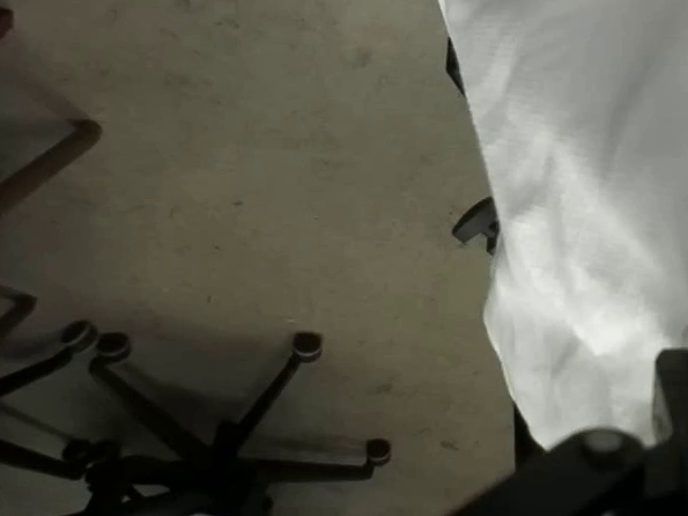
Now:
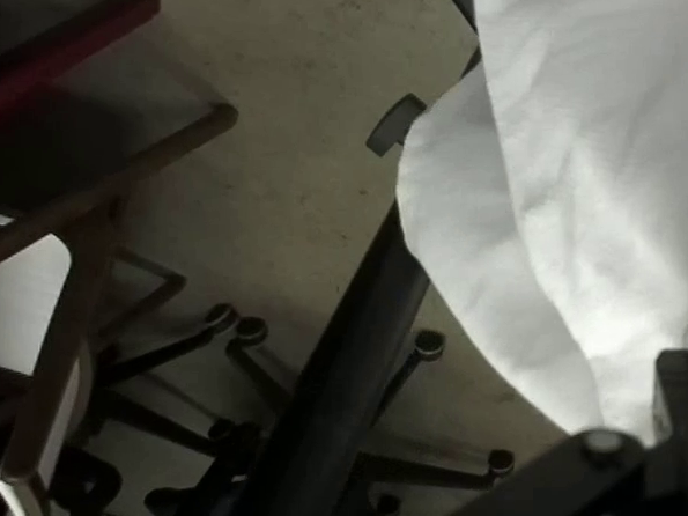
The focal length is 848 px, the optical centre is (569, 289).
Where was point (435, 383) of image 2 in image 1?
[312, 382]
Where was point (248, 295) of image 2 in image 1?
[108, 311]
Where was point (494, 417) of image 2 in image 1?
[371, 409]
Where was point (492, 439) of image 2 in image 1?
[369, 430]
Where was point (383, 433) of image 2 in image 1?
[257, 435]
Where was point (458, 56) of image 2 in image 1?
[340, 71]
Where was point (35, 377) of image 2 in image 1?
out of view
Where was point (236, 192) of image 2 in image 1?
[96, 208]
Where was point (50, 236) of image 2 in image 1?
out of view
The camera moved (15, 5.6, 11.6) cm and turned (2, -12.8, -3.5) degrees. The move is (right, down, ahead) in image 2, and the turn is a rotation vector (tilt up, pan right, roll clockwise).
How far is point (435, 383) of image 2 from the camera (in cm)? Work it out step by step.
Same point in image 1: (312, 382)
Lens distortion: small
Without the rotation = (312, 382) rotated by (-2, 12.8, 3.5) degrees = (502, 398)
Disparity in x = 502 - 435 = 67 px
Pixels from centre = 502 - 569 = -67 px
Depth = (focal length · move right - pixels from centre · move ahead) / disparity = (848 · 15 - (-67) · 11.6) / 67 = (12720 - (-777.2)) / 67 = 13497.2 / 67 = 201.5 cm
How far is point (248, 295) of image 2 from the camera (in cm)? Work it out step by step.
Same point in image 1: (108, 311)
Lens distortion: small
Without the rotation = (108, 311) rotated by (-2, 12.8, 3.5) degrees = (328, 317)
Disparity in x = 328 - 248 = 80 px
Pixels from centre = 328 - 569 = -241 px
Depth = (focal length · move right - pixels from centre · move ahead) / disparity = (848 · 15 - (-241) · 11.6) / 80 = (12720 - (-2795.6)) / 80 = 15515.6 / 80 = 193.9 cm
